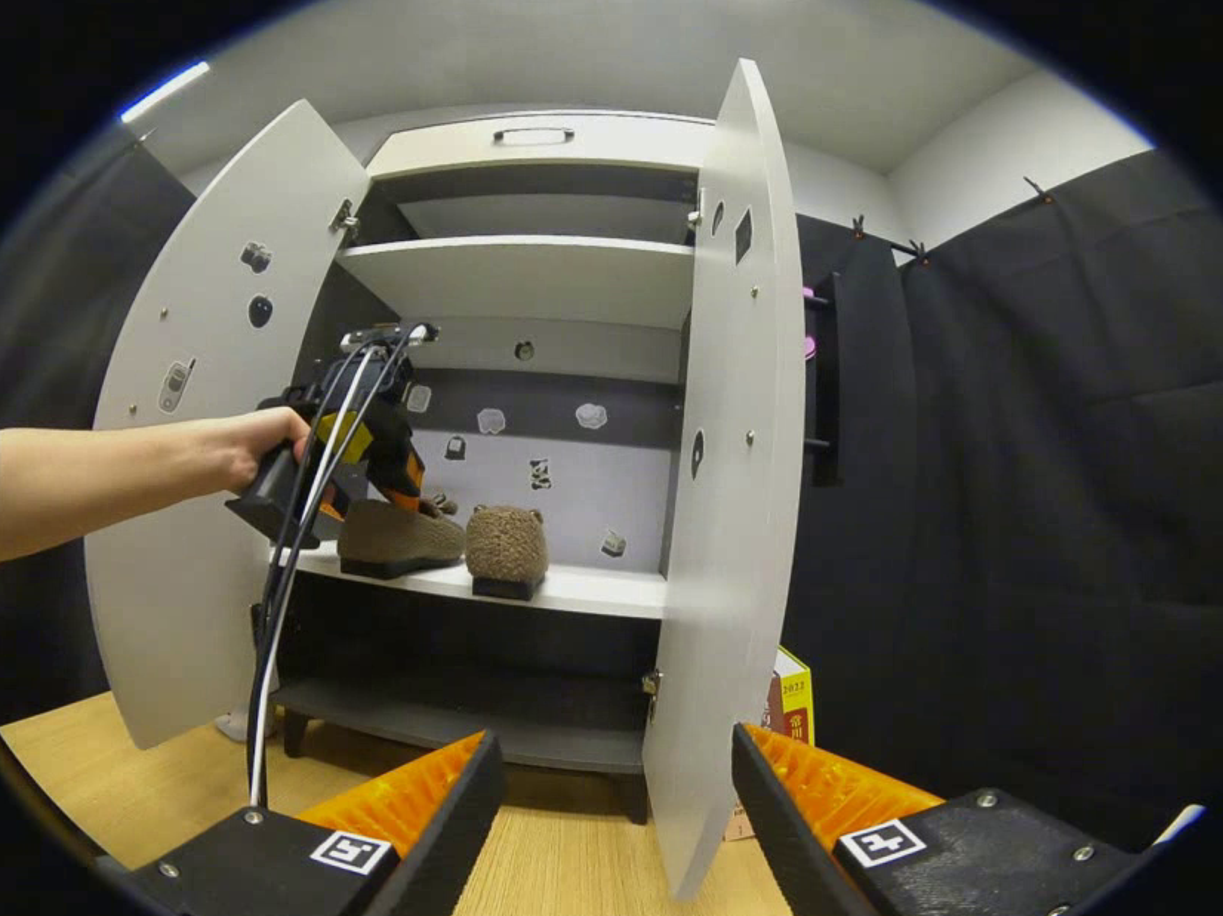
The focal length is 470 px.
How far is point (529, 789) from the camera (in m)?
0.49
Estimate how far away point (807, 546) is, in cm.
89.0
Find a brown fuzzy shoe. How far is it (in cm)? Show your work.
Pixel: (507, 561)
Endpoints: (468, 550), (546, 555)
Size in pixels = sqrt((546 - 468)**2 + (555 - 550)**2) = 78 px
Physical size ~ 7.0 cm
Distance from the camera = focal length * physical size / size in pixels = 470 * 7.0 / 78 = 42.2 cm
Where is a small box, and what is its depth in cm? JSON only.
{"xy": [789, 687], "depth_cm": 43.4}
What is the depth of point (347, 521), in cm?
41.6
